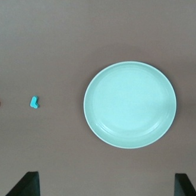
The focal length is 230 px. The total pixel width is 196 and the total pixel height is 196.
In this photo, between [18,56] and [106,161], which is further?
[106,161]

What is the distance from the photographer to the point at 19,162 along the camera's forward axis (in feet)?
1.938

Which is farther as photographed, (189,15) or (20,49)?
(20,49)

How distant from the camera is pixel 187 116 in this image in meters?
0.505

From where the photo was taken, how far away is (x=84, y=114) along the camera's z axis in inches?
20.92

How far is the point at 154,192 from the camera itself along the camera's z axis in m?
0.578

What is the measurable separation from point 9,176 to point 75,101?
267 millimetres

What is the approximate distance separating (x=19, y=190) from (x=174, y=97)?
0.400 meters

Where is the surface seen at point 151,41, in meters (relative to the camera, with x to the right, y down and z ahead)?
(0.110, -0.117, 0.465)

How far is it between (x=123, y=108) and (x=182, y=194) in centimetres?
39.0

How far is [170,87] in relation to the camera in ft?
1.525

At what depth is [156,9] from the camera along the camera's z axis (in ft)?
1.458

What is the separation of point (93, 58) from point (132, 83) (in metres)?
0.098

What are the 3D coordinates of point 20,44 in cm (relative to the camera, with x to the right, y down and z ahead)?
(-16.0, -11.1, 49.8)

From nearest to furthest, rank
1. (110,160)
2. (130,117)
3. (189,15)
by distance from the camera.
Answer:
(189,15)
(130,117)
(110,160)

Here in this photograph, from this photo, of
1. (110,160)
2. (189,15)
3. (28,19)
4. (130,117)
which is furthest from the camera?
(110,160)

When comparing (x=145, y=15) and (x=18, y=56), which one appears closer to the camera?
(x=145, y=15)

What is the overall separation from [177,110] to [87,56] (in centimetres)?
23.4

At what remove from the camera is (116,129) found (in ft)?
1.736

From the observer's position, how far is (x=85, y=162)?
57.1 centimetres

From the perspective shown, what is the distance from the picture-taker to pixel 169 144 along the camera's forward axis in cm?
53.2

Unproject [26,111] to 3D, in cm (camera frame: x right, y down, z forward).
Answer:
(-16.1, 3.2, 54.6)

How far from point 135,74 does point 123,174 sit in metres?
0.257
